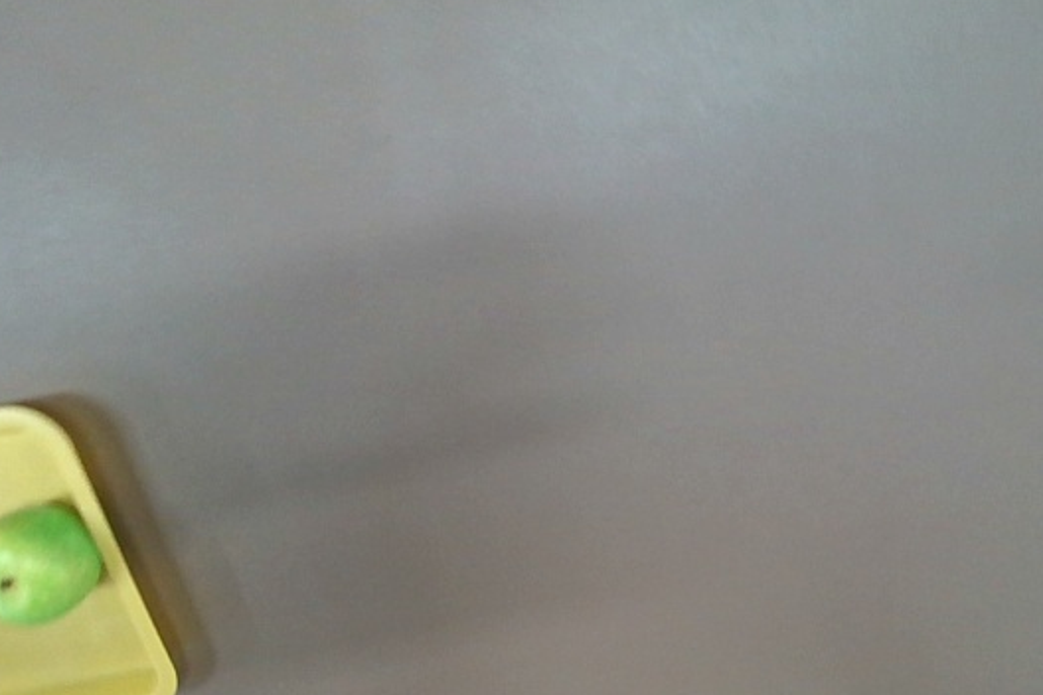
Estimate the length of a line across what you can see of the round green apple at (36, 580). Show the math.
Real size ≈ 7.8 cm
Endpoints: (4, 516), (55, 616)
Apparent size = sqrt((55 - 4)^2 + (616 - 516)^2) = 112 px
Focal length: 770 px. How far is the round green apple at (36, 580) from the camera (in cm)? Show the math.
Depth = focal length * real size / apparent size = 770 * 7.8 / 112 = 53.6 cm
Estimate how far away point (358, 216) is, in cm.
50.6
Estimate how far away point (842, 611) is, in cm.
62.4
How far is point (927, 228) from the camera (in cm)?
51.5
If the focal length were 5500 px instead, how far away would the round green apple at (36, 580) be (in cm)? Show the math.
Depth = focal length * real size / apparent size = 5500 * 7.8 / 112 = 383.0 cm
